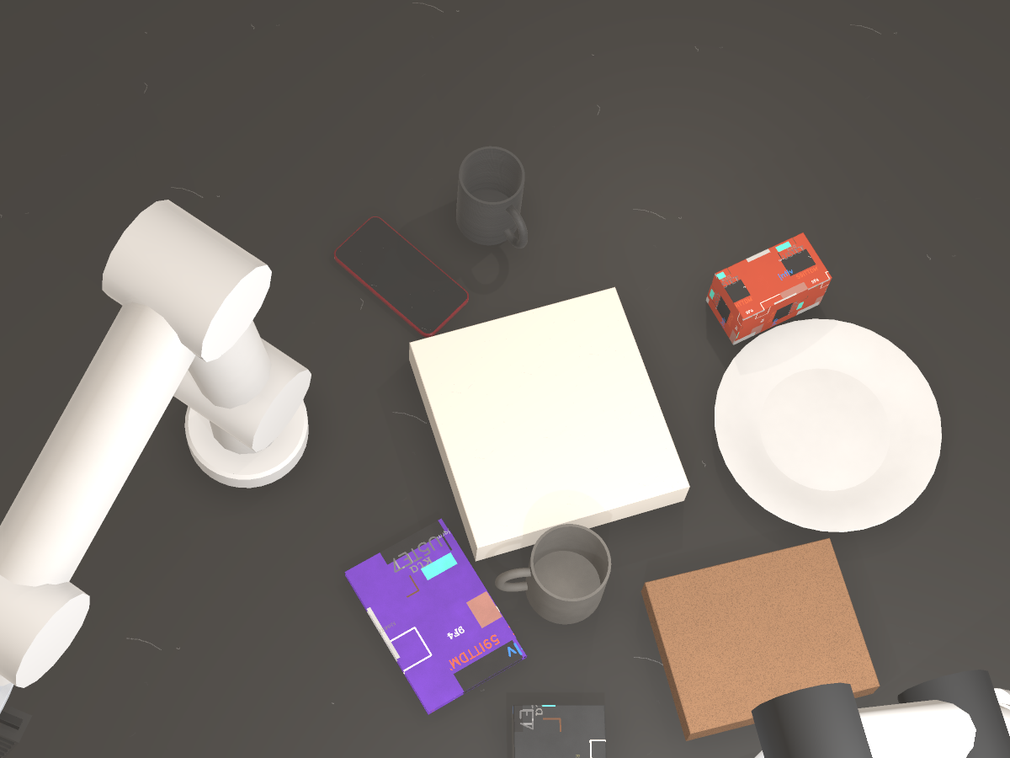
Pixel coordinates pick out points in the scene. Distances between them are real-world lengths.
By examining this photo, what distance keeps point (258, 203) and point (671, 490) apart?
60.6 cm

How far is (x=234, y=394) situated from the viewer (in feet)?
6.731

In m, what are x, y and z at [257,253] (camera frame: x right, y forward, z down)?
(-0.293, 2.367, -0.148)

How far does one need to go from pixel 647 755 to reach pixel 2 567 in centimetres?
73.8

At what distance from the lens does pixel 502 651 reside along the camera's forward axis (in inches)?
86.03

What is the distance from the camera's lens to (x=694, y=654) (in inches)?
85.42

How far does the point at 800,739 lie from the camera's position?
162.4cm

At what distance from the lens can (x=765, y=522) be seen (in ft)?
7.454

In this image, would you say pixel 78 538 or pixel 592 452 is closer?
pixel 78 538

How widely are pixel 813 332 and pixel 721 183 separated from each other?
227 mm

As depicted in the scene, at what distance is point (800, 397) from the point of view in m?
2.330

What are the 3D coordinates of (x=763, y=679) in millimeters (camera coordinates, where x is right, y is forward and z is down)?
(279, 2163, 324)

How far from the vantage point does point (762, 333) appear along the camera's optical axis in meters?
2.339

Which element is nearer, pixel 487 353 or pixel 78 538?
pixel 78 538

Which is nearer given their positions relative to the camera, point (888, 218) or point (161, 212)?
point (161, 212)

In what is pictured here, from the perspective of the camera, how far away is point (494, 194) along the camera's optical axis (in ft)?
7.912

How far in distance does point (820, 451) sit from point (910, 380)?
138 mm
